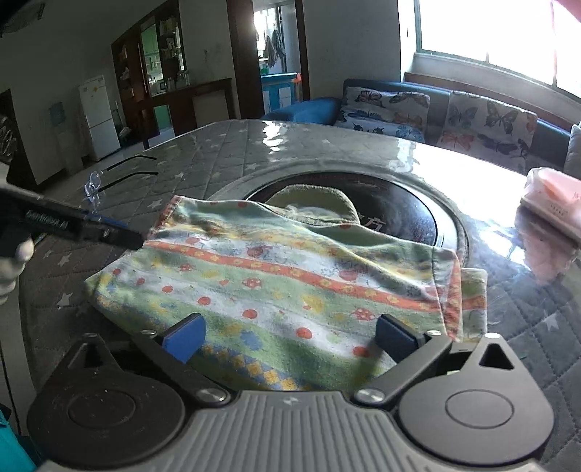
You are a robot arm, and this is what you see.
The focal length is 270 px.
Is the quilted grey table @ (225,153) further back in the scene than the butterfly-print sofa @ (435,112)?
No.
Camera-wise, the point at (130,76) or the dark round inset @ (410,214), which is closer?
The dark round inset @ (410,214), I think.
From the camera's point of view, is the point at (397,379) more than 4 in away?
No.
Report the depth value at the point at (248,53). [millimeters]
The camera is 2196 mm from the point at (248,53).
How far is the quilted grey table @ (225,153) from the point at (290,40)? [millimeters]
The distance is about 4089 mm.
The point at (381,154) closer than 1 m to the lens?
Yes.
